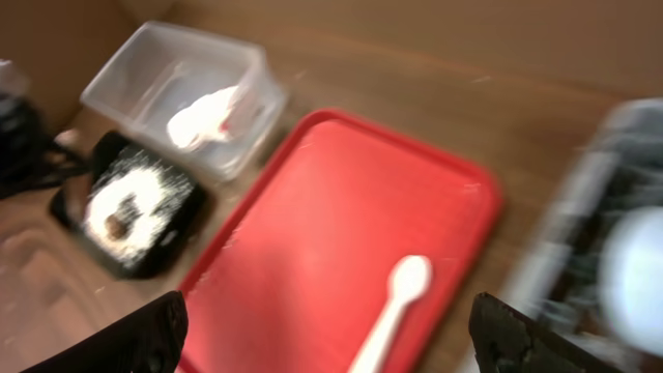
Relative to the camera, pixel [265, 29] sits at a depth of 0.668 meters.
From the viewpoint of this photo, pixel [614, 26] is 0.342 meters away.
The z-distance from the camera to pixel [108, 17] is 0.735 meters.
